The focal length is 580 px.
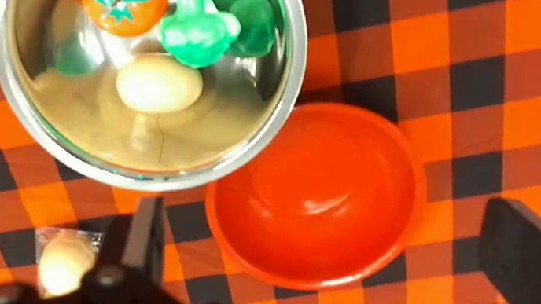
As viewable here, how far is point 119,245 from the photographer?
0.428 feet

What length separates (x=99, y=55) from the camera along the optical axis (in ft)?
1.39

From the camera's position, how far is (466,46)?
443 millimetres

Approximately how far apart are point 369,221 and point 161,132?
188mm

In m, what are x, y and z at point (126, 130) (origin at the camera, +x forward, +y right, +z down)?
(0.411, -0.104, -0.016)

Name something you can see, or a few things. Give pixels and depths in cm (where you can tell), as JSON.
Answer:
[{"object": "pale egg", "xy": [159, 85], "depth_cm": 41.0}, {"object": "silver bowl", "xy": [296, 38]}]

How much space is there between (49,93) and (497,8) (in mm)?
323

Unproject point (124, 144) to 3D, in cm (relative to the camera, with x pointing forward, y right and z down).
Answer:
(40.3, -10.4, -0.6)

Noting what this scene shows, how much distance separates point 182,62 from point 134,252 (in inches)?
11.35

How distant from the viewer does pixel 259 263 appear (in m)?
0.47

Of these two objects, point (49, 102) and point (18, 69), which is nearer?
point (18, 69)

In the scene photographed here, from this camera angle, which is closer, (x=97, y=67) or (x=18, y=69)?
(x=18, y=69)

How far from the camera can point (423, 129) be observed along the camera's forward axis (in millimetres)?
472

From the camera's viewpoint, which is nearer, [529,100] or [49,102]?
[49,102]

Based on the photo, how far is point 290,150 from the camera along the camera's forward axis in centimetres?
47.7

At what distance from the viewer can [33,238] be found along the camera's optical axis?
1.660ft

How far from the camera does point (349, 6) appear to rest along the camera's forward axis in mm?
425

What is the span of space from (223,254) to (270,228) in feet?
0.18
